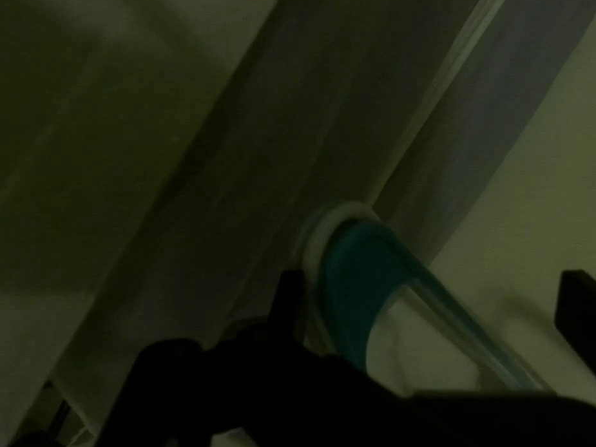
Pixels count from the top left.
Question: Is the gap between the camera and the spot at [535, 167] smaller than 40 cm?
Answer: No.

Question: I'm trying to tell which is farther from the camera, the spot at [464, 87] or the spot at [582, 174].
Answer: The spot at [582, 174].

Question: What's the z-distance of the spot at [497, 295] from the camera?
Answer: 50.7 cm.

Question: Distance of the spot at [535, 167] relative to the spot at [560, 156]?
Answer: 3.3 cm.

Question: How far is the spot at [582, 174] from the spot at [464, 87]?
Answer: 26.8 cm.

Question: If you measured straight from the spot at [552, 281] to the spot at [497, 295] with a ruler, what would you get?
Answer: 6.2 cm.

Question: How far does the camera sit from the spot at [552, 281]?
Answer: 49.9 cm.

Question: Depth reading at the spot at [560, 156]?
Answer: 53.6 cm.

